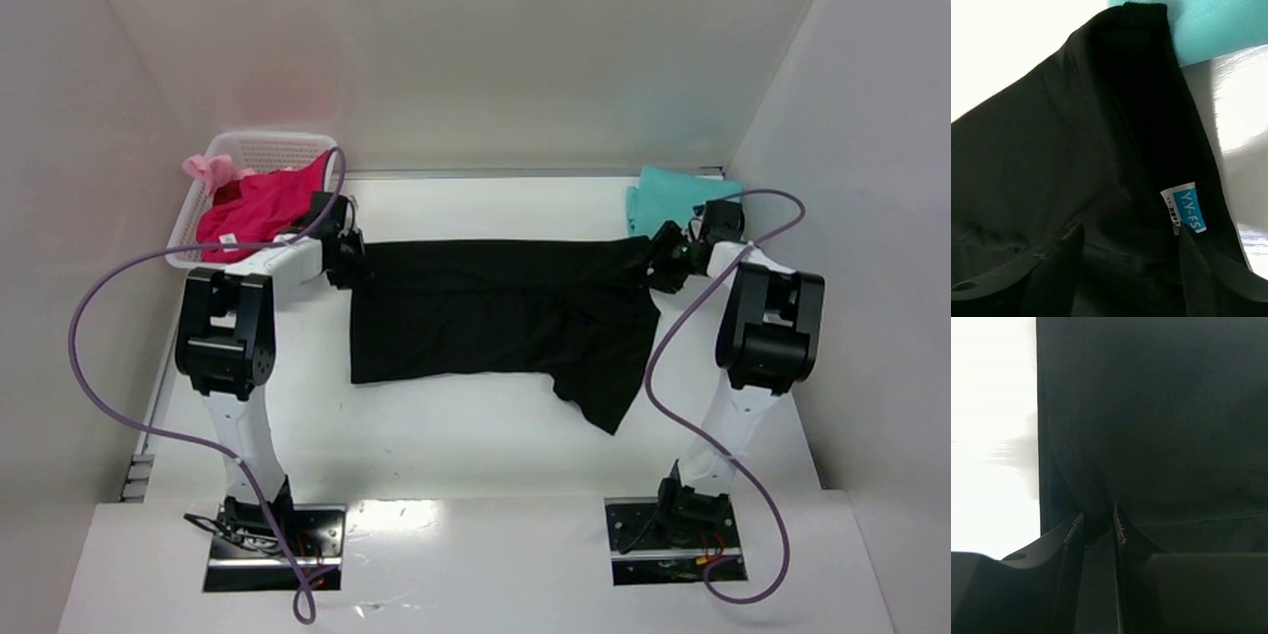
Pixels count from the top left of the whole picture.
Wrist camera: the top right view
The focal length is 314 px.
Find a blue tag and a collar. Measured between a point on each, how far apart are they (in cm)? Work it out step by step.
Blue tag: pixel (1185, 209), depth ≈ 15.0 cm
Collar: pixel (1143, 119), depth ≈ 14.2 cm
Offset in the image plane ≈ 4.5 cm
Depth offset = 15.0 - 14.2 = 0.8 cm
Total distance = √(offset in the image plane² + depth offset²) = √(4.5² + 0.8²) = 4.6 cm
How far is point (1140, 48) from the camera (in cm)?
12.2
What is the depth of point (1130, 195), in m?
0.152
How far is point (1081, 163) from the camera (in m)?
0.182
